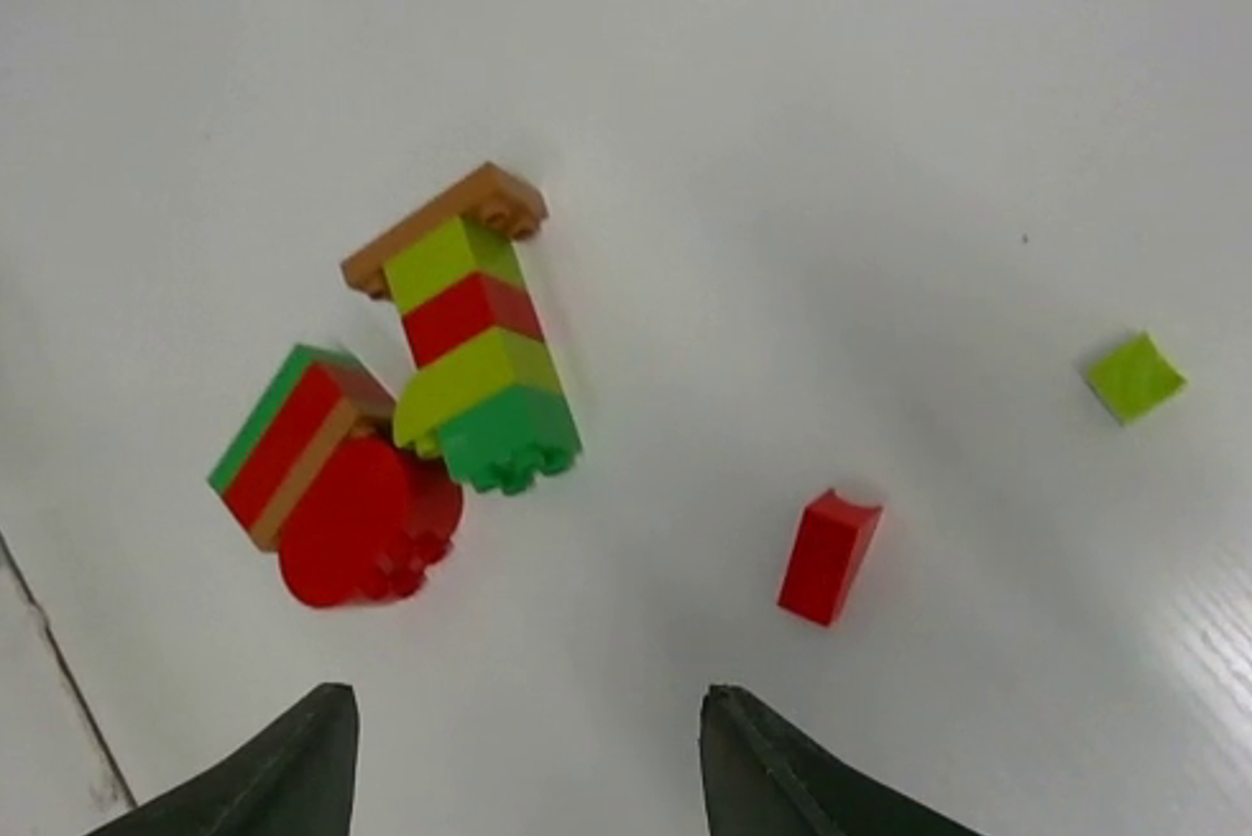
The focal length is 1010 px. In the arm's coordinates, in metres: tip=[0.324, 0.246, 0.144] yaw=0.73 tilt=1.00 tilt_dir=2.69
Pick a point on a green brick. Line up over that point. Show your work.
Green brick: at (461, 249)
Where the gripper would land: (811, 653)
Gap right in the picture ≈ -0.097 m
Gap up in the picture ≈ 0.123 m
Picture right, in the arm's axes = (cos(yaw), sin(yaw)) = (cos(0.73), sin(0.73)) = (0.745, 0.667)
Picture up, in the arm's axes = (-sin(yaw), cos(yaw)) = (-0.667, 0.745)
Move = gap right × picture right + gap up × picture up = -0.097 × (0.745, 0.667) + 0.123 × (-0.667, 0.745) = (-0.154, 0.027) m
Goal = tip + move = (0.324, 0.246) + (-0.154, 0.027) = (0.170, 0.273) m
Length of the move = √((-0.154)² + 0.027²) = 0.156 m
Lined up to begin with (within 0.02 m)? 0.156 ≥ 0.02, so no
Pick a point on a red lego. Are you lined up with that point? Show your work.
Red lego: at (836, 530)
Where the gripper would land: (811, 653)
Gap right in the picture ≈ 0.012 m
Gap up in the picture ≈ 0.033 m
Picture right, in the arm's axes = (cos(yaw), sin(yaw)) = (cos(0.73), sin(0.73)) = (0.745, 0.667)
Picture up, in the arm's axes = (-sin(yaw), cos(yaw)) = (-0.667, 0.745)
Move = gap right × picture right + gap up × picture up = 0.012 × (0.745, 0.667) + 0.033 × (-0.667, 0.745) = (-0.013, 0.033) m
Goal = tip + move = (0.324, 0.246) + (-0.013, 0.033) = (0.311, 0.279) m
Length of the move = √((-0.013)² + 0.033²) = 0.035 m
Lined up (within 0.02 m)? 0.035 ≥ 0.02, so no
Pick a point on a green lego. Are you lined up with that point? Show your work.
Green lego: at (1130, 382)
Where the gripper would land: (811, 653)
Gap right in the picture ≈ 0.081 m
Gap up in the picture ≈ 0.067 m
Picture right, in the arm's axes = (cos(yaw), sin(yaw)) = (cos(0.73), sin(0.73)) = (0.745, 0.667)
Picture up, in the arm's axes = (-sin(yaw), cos(yaw)) = (-0.667, 0.745)
Move = gap right × picture right + gap up × picture up = 0.081 × (0.745, 0.667) + 0.067 × (-0.667, 0.745) = (0.016, 0.104) m
Goal = tip + move = (0.324, 0.246) + (0.016, 0.104) = (0.340, 0.350) m
Length of the move = √(0.016² + 0.104²) = 0.105 m
Lined up (within 0.02 m)? 0.105 ≥ 0.02, so no
